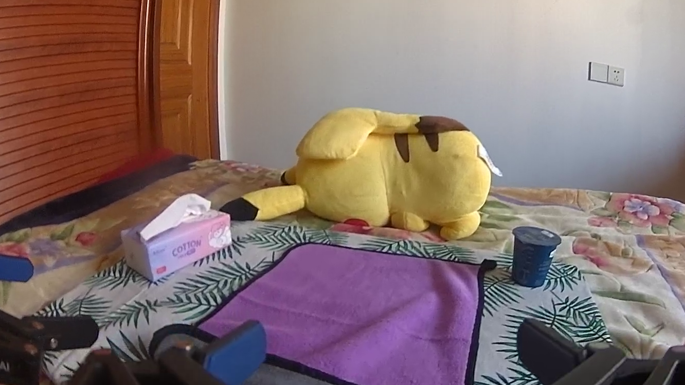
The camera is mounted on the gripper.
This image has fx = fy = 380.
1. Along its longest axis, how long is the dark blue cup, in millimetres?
About 79 mm.
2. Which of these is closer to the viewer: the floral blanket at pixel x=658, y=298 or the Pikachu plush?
The floral blanket.
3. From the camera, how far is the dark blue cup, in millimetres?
About 447 mm.
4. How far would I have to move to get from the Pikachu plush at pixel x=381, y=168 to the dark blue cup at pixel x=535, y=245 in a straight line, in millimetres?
About 332 mm.
